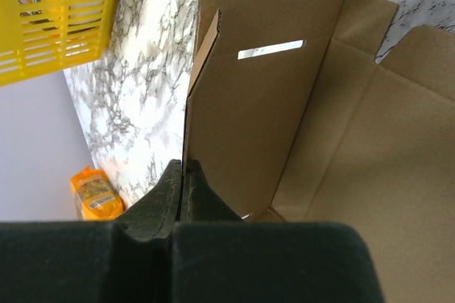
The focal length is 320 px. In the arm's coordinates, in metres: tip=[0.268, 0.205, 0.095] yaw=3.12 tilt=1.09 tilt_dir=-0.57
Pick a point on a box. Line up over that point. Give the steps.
Box: pixel (308, 130)
Going straight down, the gripper lands at: (234, 153)
Error right in the image ~ 0.004 m
Error up in the image ~ 0.001 m
Image right, in the arm's axes = (cos(yaw), sin(yaw)) = (cos(3.12), sin(3.12)) = (-1.000, 0.022)
Image up, in the arm's axes = (-sin(yaw), cos(yaw)) = (-0.022, -1.000)
Move = error right * image right + error up * image up = 0.004 * (-1.000, 0.022) + 0.001 * (-0.022, -1.000) = (-0.004, -0.001) m
Goal = tip + move = (0.268, 0.205) + (-0.004, -0.001) = (0.264, 0.204) m
Length of the move = sqrt((-0.004)**2 + (-0.001)**2) = 0.004 m
Lined up already (within 0.02 m)? 0.004 < 0.02, so yes
